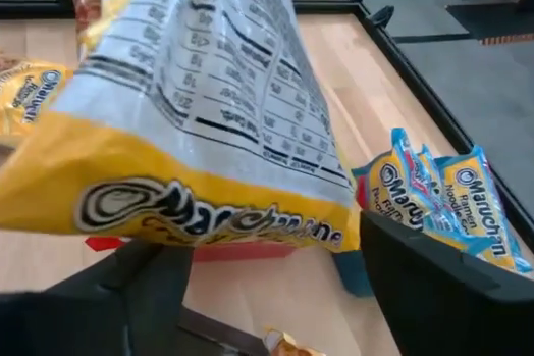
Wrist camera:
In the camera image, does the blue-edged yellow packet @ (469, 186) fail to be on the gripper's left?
yes
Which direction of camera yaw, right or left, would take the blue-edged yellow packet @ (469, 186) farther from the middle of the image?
left
